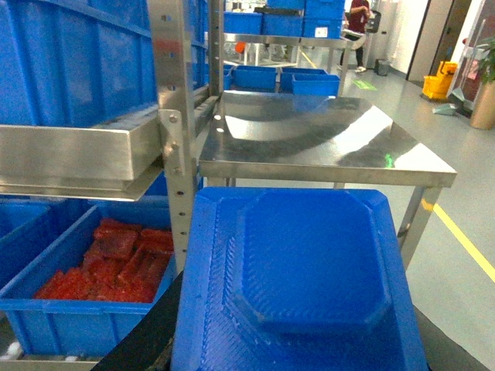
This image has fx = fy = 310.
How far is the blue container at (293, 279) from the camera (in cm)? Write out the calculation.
Actual size ≈ 4.5 cm
Edge pixels: (184, 279), (405, 279)
Size in pixels = 405 − 184 = 221 px
Depth = focal length × actual size ÷ size in pixels = 310 × 4.5 ÷ 221 = 6.3 cm
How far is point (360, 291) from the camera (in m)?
0.061
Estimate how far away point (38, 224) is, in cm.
98.8
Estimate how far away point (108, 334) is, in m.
0.691
